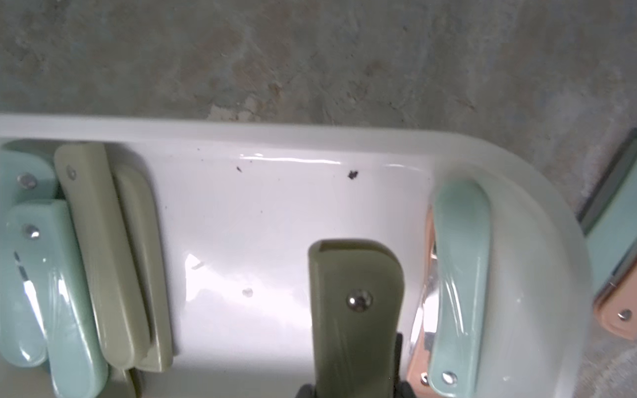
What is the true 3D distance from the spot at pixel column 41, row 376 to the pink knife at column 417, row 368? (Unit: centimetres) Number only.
19.5
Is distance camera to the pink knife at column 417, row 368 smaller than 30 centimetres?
Yes
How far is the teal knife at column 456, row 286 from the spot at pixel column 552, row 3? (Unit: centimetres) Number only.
11.2
